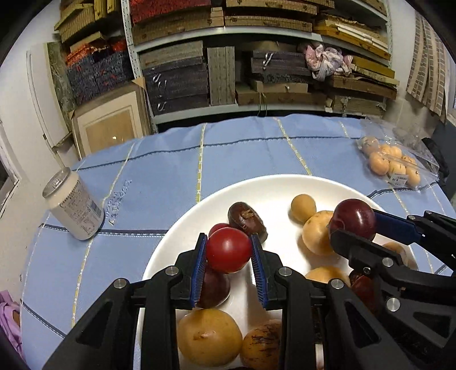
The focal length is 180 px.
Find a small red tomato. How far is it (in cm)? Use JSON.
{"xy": [228, 247], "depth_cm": 10.4}
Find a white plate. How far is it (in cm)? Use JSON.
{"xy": [271, 194], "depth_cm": 18.2}
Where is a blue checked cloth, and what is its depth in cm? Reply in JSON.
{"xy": [144, 180], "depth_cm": 25.3}
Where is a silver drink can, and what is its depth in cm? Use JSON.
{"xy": [78, 208], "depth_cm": 15.4}
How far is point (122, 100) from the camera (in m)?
0.797
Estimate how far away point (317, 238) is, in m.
0.132
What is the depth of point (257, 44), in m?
0.766
